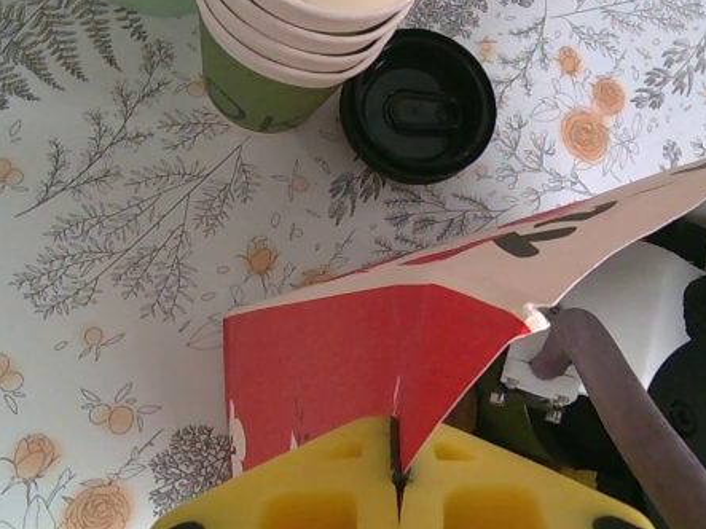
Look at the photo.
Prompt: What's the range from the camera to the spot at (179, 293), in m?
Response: around 0.327 meters

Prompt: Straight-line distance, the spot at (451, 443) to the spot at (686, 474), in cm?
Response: around 2.8 centimeters

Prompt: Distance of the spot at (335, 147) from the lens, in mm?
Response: around 365 millimeters

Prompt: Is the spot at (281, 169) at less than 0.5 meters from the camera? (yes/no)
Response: yes

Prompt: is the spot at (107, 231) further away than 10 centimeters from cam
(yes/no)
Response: yes

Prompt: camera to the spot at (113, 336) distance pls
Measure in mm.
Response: around 314 millimeters

